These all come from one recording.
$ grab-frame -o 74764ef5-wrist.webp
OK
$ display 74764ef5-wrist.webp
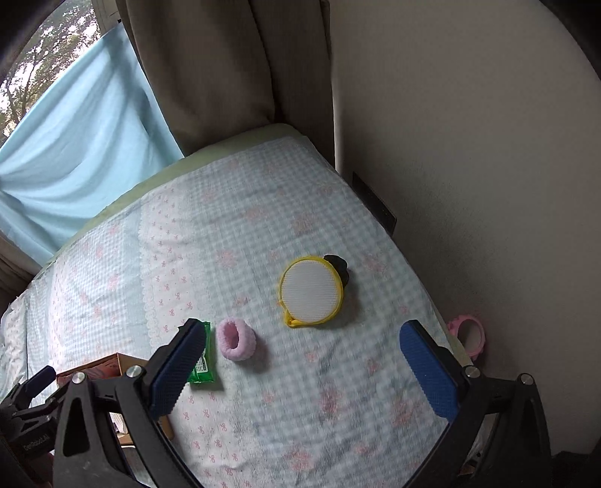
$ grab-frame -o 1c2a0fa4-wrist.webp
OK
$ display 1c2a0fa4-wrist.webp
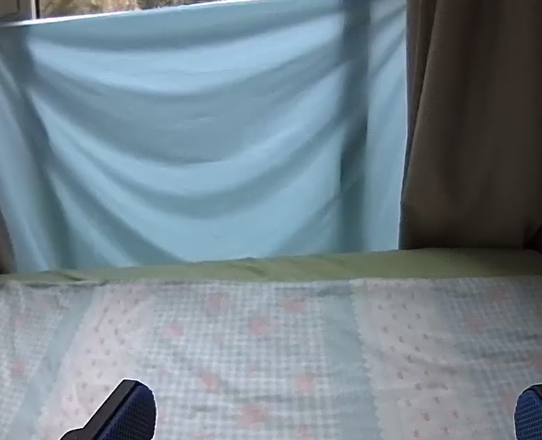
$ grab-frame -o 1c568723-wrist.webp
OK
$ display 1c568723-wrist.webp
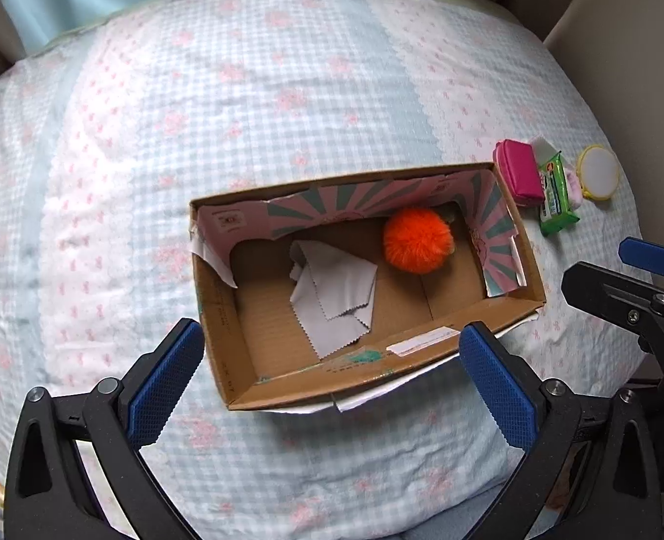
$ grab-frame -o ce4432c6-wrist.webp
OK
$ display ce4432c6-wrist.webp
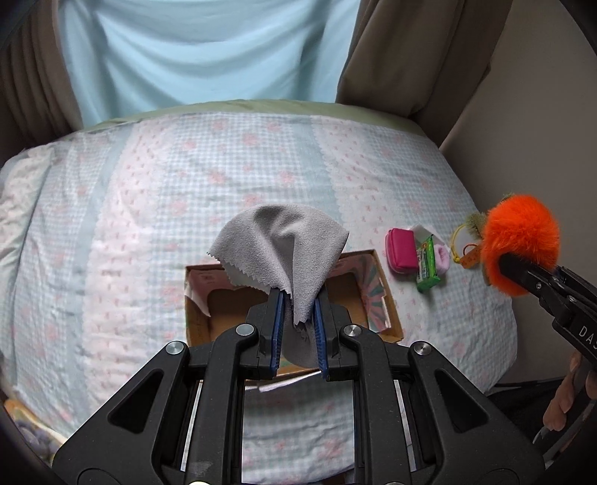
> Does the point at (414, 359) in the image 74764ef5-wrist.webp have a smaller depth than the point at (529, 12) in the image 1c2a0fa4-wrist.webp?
yes
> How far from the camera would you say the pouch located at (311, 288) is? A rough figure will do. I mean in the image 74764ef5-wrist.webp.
0.36 m
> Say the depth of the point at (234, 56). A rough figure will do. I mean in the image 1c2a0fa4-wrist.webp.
1.04 m
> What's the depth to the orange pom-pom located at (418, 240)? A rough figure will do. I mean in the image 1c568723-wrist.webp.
0.30 m
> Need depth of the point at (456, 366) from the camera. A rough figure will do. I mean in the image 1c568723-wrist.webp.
0.34 m
